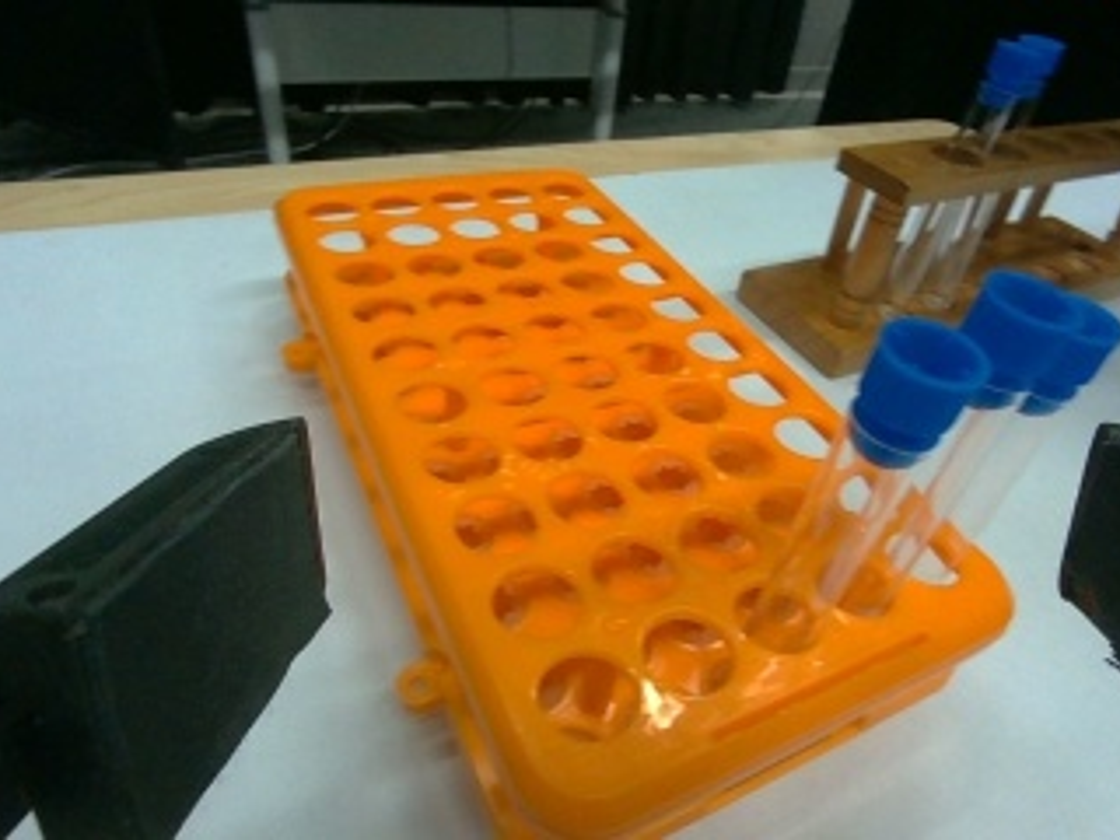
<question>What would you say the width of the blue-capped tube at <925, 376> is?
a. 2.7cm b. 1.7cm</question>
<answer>b</answer>
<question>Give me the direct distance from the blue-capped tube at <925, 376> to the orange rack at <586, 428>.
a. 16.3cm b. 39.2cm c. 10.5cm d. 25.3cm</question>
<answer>c</answer>
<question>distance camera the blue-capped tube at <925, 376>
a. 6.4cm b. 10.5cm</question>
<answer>b</answer>
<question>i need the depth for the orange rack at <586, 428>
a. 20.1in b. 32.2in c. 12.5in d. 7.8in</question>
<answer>d</answer>
